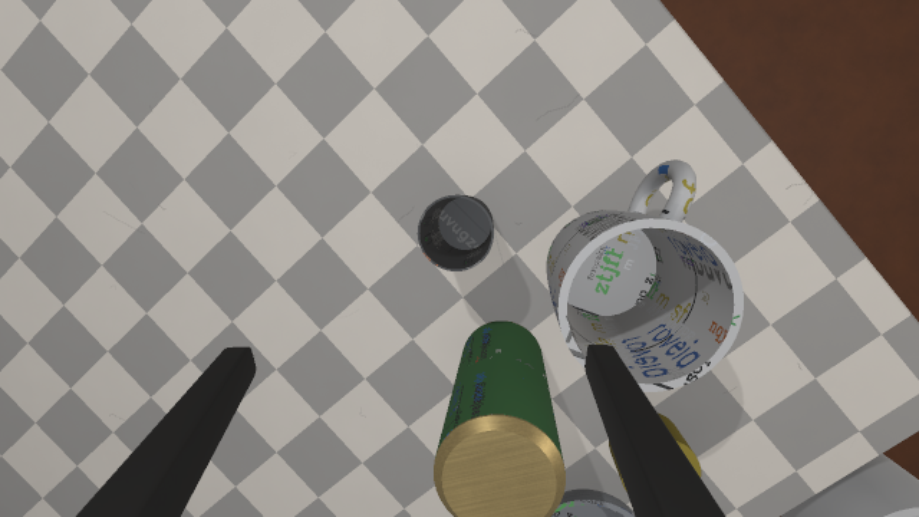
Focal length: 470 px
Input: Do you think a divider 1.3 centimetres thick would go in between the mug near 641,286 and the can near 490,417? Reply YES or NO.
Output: YES
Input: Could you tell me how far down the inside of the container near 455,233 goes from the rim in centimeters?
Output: 5.6 centimetres
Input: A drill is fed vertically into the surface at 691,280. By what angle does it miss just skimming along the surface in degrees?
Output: 1°
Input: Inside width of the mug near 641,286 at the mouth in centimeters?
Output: 6.9 centimetres
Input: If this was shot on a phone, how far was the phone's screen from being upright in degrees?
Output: 79°
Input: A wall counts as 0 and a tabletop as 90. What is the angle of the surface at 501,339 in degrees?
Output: 0°
